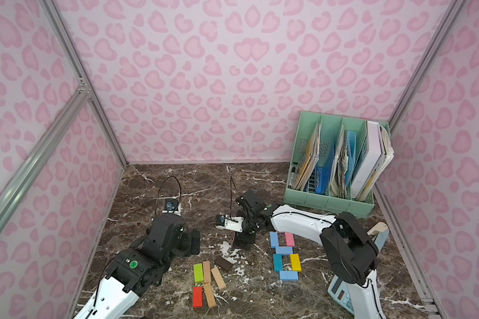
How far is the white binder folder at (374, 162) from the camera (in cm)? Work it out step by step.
Actual size ≈ 9.8 cm
Edge pixels: (359, 159), (388, 165)
Size in pixels = sqrt((388 - 359)^2 + (165 - 159)^2) = 30 px
Focal length ≈ 260 px
Depth = focal length * actual size / size in pixels = 260 * 9.8 / 30 = 84.9 cm
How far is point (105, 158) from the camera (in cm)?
114.0
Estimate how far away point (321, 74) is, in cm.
96.3
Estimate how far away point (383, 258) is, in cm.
92.5
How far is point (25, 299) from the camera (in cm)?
70.9
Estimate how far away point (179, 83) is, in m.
0.983
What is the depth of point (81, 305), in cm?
83.5
